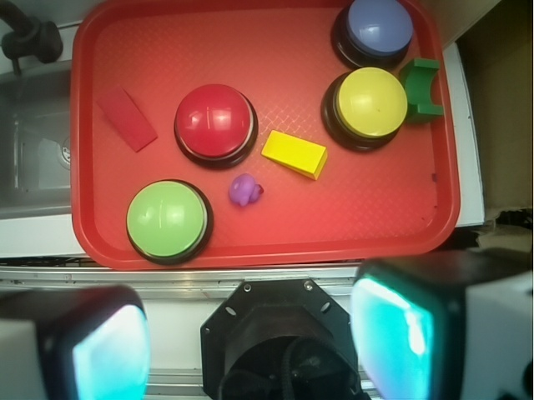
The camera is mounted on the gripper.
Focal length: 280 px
> Wedging a spacer between the yellow button @ column 371, row 102 and the green button @ column 165, row 219, should it be placed just right or left of the yellow button @ column 371, row 102 in the image?
left
> If this shot were displayed mirrored, like a selfie preview, is the yellow wedge @ column 293, row 154 on the left or right of the green button @ column 165, row 219?
left
> Within the frame, could more equal-width items be lined up side by side to the left of the red wedge @ column 127, row 119 than to its right?
no
> In normalised coordinates running from -1 at the right edge to +1 at the left edge, is the purple button @ column 380, row 27's horizontal coordinate positive or negative?
negative
> To centre the red wedge @ column 127, row 119 in a zoomed-in view, which direction should the image itself be dragged, left or right?
right
